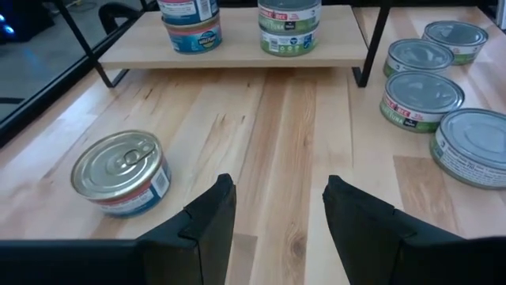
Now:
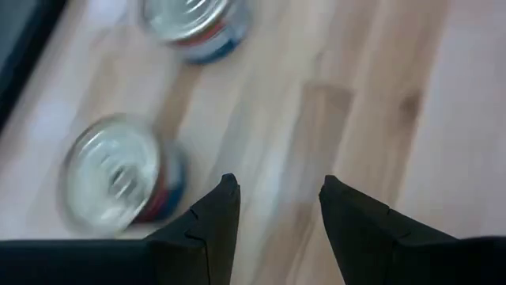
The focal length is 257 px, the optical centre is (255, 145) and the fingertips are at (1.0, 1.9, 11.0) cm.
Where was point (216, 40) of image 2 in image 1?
[143, 197]
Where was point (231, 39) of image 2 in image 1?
[157, 195]
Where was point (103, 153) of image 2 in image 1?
out of view
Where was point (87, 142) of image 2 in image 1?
out of view
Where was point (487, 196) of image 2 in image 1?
out of view
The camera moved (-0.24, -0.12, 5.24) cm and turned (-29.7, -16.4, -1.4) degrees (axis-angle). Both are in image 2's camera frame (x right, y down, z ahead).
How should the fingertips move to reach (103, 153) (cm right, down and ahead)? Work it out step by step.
Match in image 1: out of view, so can't triangulate
Estimated depth ≈ 19.7 cm
Right of the camera = (x − centre x) × depth / focal length = (103 − 255) × 19.7 / 257 = -11.7 cm
Down from the camera = (y − centre y) × depth / focal length = (153 − 145) × 19.7 / 257 = 0.6 cm
Offset = (right, down, depth) − fingertips = (-11.7, 0.6, 19.7) − (1.0, 1.9, 11.0) = (-12.7, -1.3, 8.7) cm
Between the fingers? no
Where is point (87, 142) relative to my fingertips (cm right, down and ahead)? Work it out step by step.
Match in image 1: out of view, so can't triangulate
Estimated depth ≈ 20.2 cm
Right of the camera ≈ -13.4 cm
Down from the camera ≈ -0.2 cm
Offset = (right, down, depth) − fingertips = (-13.4, -0.2, 20.2) − (1.0, 1.9, 11.0) = (-14.4, -2.1, 9.2) cm
Between the fingers? no
